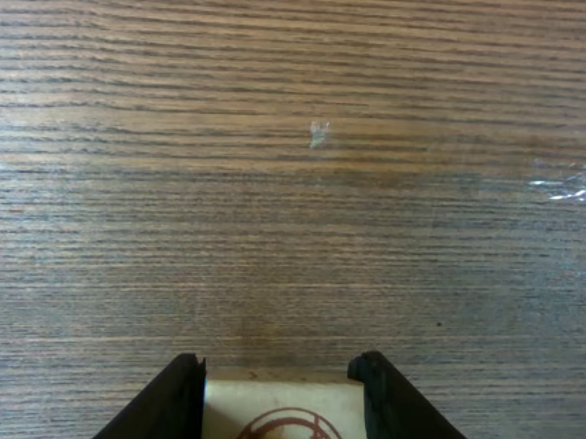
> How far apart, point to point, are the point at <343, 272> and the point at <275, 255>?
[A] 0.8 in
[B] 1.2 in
[A] 0.8 in
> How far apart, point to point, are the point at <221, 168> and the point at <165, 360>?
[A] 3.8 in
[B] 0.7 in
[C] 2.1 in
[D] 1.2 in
[C] 2.1 in
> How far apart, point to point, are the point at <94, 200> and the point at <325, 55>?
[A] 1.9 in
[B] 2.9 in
[B] 2.9 in
